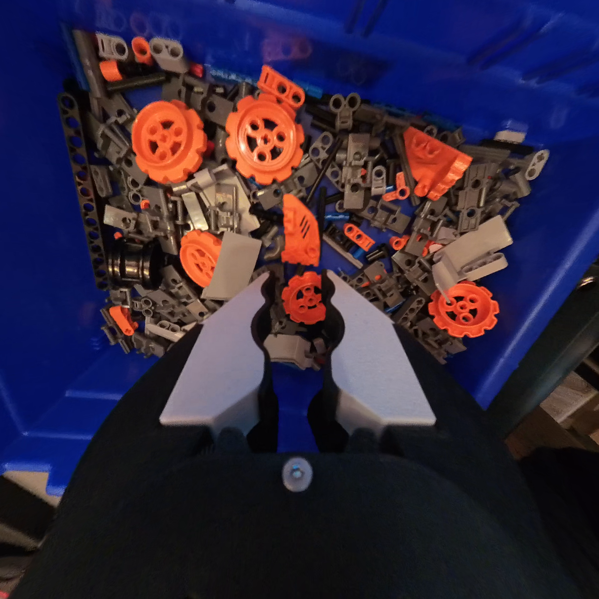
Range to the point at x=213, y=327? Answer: 9.3 cm
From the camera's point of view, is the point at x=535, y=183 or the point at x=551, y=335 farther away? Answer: the point at x=551, y=335
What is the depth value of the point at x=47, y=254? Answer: 13.1 cm
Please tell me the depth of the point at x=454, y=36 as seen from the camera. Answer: 8.2 cm
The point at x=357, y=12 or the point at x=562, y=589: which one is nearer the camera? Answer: the point at x=562, y=589
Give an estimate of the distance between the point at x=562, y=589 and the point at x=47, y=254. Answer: 20.7 cm
